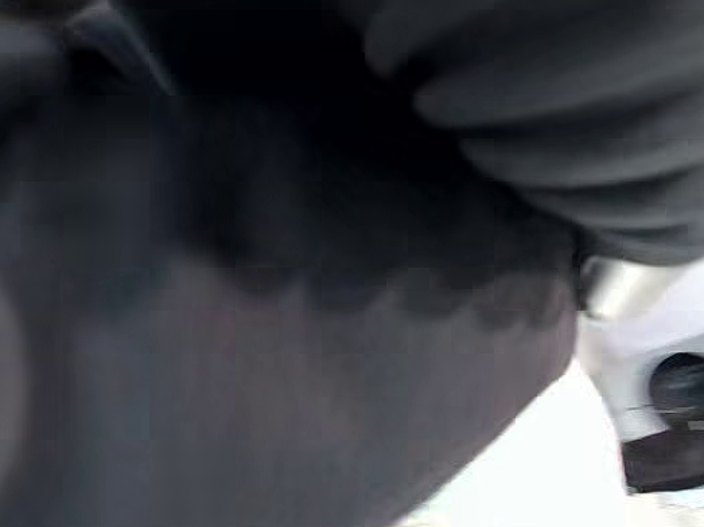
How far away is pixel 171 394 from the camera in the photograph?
7.5 cm

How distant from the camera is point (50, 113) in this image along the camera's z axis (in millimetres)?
80

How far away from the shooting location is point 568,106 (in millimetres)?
66

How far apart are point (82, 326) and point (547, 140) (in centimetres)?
9.0

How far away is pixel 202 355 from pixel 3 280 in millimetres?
37

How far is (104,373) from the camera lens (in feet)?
0.230

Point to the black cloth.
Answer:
[296, 260]

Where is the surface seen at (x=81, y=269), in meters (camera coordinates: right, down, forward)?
(-0.053, 0.001, 0.078)

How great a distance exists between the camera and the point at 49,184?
0.243 feet

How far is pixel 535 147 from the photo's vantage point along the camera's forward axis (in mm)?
77

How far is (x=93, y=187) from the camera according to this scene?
0.076m

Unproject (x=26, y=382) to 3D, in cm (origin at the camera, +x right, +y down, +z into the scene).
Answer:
(-5.5, 2.0, 6.6)

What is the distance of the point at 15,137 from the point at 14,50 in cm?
2.9

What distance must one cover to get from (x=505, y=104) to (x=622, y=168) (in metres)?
0.024

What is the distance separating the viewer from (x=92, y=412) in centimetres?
6.9
